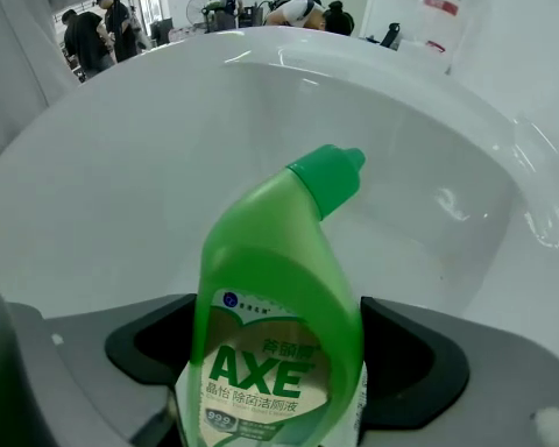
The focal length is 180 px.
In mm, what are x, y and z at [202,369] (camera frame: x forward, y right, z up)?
(74, -40, -77)

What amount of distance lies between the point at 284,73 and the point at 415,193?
18.0 centimetres

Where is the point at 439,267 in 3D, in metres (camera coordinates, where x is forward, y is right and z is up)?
(0.148, 0.172, -0.049)

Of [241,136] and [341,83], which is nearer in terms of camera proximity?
[341,83]

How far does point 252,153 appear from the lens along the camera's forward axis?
196 mm

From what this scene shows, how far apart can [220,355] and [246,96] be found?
0.742 ft

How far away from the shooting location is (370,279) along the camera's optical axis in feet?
0.519

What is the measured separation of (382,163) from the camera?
152 mm

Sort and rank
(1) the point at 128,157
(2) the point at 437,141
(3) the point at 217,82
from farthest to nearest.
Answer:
1. (3) the point at 217,82
2. (1) the point at 128,157
3. (2) the point at 437,141

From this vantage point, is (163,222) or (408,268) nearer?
(408,268)

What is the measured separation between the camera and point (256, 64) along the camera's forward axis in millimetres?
148

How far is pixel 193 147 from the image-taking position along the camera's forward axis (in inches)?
7.41

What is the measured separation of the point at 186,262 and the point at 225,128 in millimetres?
164

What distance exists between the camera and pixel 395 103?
4.94 inches

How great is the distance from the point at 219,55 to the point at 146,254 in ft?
0.841

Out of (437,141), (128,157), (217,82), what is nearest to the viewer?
(437,141)

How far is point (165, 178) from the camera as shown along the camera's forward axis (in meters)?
0.182

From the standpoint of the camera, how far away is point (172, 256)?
7.35 inches

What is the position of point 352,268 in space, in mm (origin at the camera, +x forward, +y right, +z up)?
(166, 72, -45)

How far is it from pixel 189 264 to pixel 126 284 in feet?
0.285

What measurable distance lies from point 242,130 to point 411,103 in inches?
7.22

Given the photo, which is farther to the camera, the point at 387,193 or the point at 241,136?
the point at 241,136

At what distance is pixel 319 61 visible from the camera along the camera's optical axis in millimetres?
142
